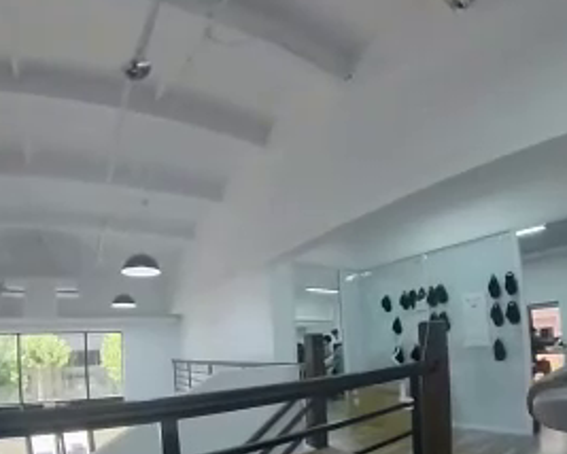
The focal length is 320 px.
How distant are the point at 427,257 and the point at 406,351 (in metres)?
1.354

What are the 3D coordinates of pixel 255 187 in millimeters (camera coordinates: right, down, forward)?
(-354, -509, 4291)

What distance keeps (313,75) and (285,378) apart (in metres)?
3.022

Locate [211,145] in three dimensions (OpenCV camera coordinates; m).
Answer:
(-0.943, -1.088, 4.382)

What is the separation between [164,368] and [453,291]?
5.768 metres

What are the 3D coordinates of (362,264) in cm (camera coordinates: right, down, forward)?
(119.8, 54.1, 483.1)

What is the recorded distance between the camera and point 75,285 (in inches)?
221.62

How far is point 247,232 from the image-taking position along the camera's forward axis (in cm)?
434.6

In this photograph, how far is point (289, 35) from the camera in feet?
8.835

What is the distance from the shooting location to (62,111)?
3392 millimetres

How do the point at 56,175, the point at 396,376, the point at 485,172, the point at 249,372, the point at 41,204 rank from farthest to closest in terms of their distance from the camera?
the point at 41,204 > the point at 56,175 > the point at 249,372 > the point at 485,172 > the point at 396,376

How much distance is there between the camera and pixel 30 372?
518.7 centimetres

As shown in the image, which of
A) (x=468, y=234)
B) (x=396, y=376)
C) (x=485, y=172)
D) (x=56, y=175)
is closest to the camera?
(x=396, y=376)

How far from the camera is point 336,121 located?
3.088 metres

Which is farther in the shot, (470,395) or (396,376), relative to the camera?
(470,395)

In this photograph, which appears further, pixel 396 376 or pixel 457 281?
pixel 457 281

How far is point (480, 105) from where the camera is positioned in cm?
184.5

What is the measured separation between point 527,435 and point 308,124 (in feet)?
13.447

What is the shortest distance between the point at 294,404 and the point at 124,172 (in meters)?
3.909

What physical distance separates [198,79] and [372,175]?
2.061 metres

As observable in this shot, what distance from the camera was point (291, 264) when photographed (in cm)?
437.7

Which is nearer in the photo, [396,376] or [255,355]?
[396,376]

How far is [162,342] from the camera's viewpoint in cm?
631.9
